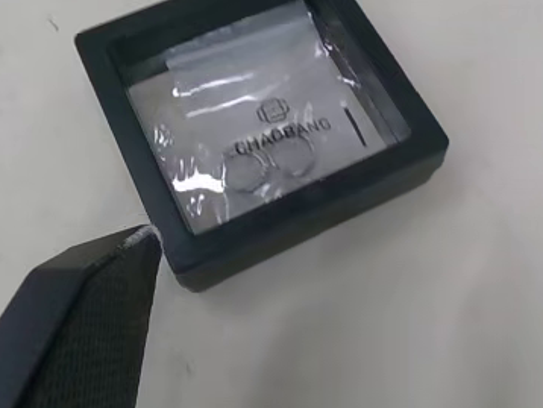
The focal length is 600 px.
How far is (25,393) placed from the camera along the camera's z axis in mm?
60

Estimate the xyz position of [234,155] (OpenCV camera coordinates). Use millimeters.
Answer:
(-9, -12, 149)

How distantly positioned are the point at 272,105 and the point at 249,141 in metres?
0.01

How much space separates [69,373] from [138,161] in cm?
7.4

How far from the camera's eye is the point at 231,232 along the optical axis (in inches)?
5.07

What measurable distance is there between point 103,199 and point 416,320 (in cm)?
8.1

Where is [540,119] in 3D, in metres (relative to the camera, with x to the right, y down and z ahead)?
(0.072, -0.023, 0.153)

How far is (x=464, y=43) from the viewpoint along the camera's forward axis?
0.17 metres

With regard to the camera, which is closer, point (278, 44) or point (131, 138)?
point (131, 138)

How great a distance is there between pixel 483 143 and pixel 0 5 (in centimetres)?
14.2

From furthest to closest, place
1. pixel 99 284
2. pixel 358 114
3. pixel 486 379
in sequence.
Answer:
pixel 358 114 > pixel 486 379 > pixel 99 284

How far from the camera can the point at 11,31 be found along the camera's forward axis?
172 millimetres

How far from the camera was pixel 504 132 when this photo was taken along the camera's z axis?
15.2cm

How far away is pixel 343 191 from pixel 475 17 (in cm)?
7.7

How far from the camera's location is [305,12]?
0.16 m

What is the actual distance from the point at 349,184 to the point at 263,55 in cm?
4.9

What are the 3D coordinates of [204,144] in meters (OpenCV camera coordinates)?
(-0.017, -0.015, 0.154)

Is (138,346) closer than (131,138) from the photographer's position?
Yes

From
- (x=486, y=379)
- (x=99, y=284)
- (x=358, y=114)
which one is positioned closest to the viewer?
(x=99, y=284)

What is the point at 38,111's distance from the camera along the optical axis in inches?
6.33

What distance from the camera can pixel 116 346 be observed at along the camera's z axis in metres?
0.08

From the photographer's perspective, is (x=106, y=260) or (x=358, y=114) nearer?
(x=106, y=260)

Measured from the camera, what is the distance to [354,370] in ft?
0.42
